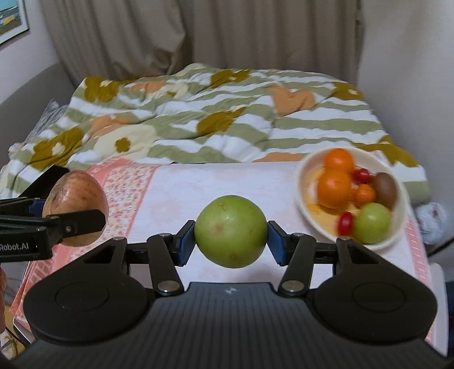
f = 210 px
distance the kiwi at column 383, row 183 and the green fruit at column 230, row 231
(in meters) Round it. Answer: 0.28 m
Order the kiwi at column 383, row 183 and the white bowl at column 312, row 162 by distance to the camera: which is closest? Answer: The kiwi
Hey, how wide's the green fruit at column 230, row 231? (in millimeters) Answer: 44 mm
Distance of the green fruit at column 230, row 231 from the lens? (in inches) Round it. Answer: 5 in
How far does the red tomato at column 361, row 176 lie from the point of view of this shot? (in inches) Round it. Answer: 12 in
